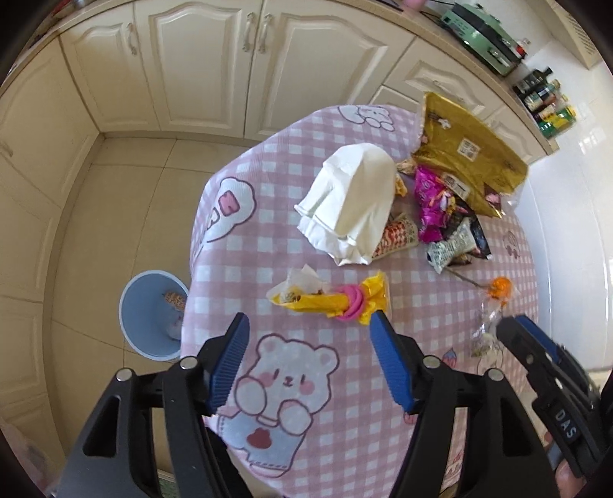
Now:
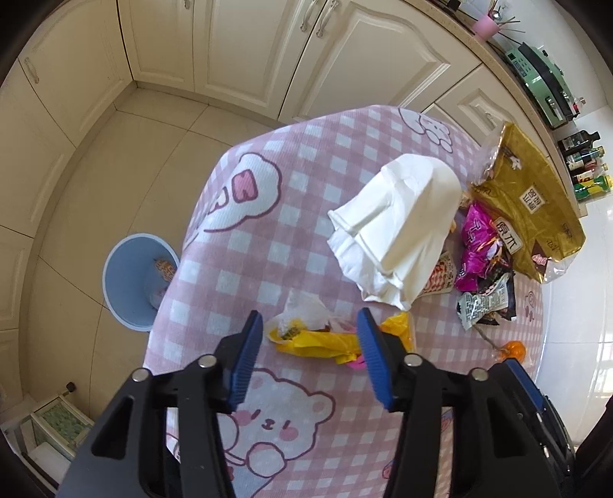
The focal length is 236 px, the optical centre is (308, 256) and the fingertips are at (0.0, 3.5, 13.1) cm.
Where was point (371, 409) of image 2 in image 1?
[371, 355]
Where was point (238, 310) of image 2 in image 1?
[245, 292]
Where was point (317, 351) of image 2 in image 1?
[312, 311]
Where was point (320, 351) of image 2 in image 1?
[315, 311]
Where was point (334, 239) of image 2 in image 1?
[302, 224]
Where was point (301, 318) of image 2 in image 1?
[296, 284]
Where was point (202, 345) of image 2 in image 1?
[224, 325]
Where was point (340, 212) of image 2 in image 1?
[302, 204]
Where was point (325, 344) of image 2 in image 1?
[318, 305]
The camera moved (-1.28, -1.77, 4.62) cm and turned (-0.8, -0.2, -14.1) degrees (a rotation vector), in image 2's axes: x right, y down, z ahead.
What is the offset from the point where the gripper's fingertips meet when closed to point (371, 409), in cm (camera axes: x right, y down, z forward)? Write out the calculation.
In image 1: (371, 355)
Lens distortion: too large to triangulate
Depth ~ 14.2 cm
Right of the camera ~ 4.6 cm
Down from the camera ~ 11.2 cm
Offset = (right, down, depth) - fingertips = (4.6, 11.2, 14.2) - (0.0, 3.5, 13.1) = (4.6, 7.7, 1.1) cm
Between the fingers? no
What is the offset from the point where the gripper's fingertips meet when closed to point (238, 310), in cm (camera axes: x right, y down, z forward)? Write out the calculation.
In image 1: (245, 292)
Lens distortion: small
Without the rotation = (245, 292) rotated by (0.8, 0.2, 14.1) degrees = (240, 272)
Disparity in y = 272 - 310 = -38 px
Pixels from centre = 272 - 256 = 16 px
Depth = (focal length * move down - pixels from centre * move ahead) / disparity = (236 * (-1.77) - 16 * 4.62) / (-38) = (-417.72 - 73.92) / (-38) = -491.64 / (-38) = 12.9 cm
Right of the camera ~ -4.1 cm
Down from the camera ~ 3.1 cm
Offset = (right, down, depth) - fingertips = (-4.1, 3.1, 12.9) - (0.0, 3.5, 13.1) = (-4.1, -0.4, -0.2) cm
Between the fingers? maybe
